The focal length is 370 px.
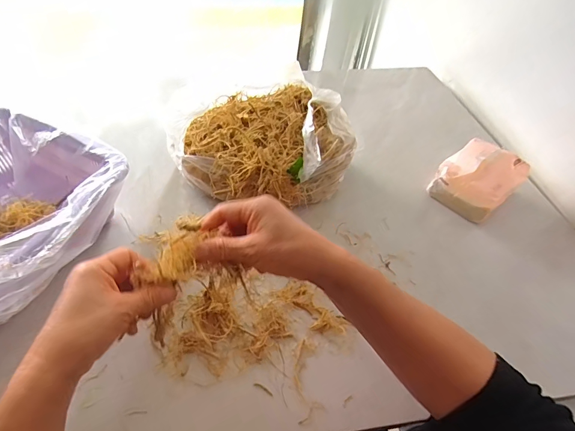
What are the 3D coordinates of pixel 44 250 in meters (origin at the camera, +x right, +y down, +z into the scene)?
(-0.240, 0.034, 0.339)

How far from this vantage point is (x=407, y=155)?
668 millimetres

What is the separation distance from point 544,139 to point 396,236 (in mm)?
311

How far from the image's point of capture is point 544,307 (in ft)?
1.637

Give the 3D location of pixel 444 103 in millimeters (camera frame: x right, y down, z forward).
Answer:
(319, -229, 789)

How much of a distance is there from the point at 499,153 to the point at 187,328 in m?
0.519

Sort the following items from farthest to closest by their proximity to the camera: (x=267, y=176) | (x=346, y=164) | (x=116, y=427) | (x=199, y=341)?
(x=346, y=164) > (x=267, y=176) > (x=199, y=341) > (x=116, y=427)

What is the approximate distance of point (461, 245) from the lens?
55.0 cm

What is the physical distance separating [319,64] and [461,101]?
30.23 inches

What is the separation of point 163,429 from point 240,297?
162 millimetres

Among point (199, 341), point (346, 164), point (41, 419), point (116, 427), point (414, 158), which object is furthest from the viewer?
point (414, 158)

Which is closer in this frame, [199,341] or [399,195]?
[199,341]

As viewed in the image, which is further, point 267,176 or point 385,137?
point 385,137

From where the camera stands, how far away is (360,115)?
2.408 ft

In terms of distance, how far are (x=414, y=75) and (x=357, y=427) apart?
75.0cm

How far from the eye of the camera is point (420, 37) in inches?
41.14

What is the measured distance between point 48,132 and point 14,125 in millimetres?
58

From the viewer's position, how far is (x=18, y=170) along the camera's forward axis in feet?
1.556

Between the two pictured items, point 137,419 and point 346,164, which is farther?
point 346,164

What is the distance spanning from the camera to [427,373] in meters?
0.337

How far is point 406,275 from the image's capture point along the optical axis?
50.5 cm

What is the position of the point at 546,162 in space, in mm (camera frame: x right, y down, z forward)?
(415, -86, 641)

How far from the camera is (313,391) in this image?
397 millimetres
